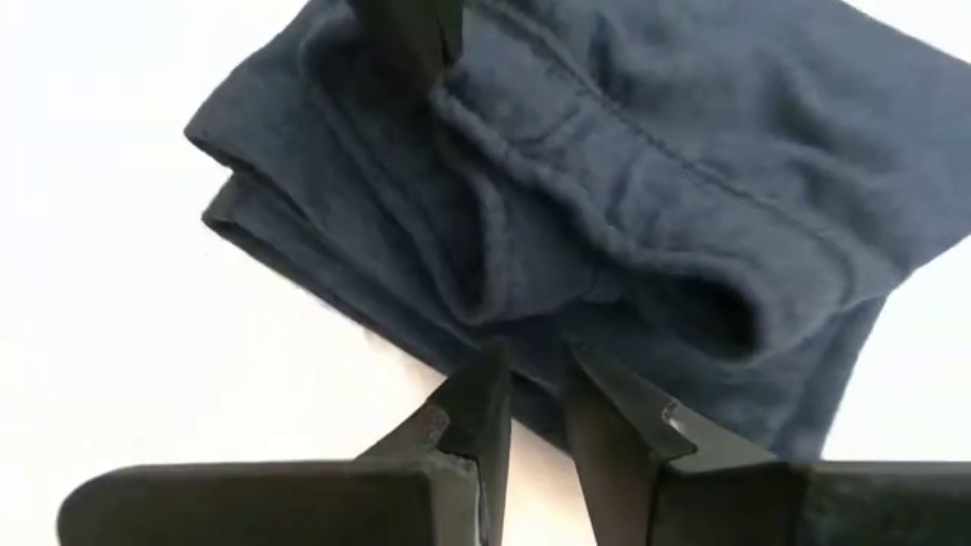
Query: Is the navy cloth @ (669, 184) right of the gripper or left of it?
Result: right
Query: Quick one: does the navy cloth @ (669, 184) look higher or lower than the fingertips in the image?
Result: higher
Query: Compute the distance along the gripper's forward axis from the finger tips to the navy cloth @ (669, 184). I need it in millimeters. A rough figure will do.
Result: 17mm
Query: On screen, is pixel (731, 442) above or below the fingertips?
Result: below
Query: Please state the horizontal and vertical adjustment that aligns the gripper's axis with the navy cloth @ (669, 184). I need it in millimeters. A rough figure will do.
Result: 31mm right, 37mm up
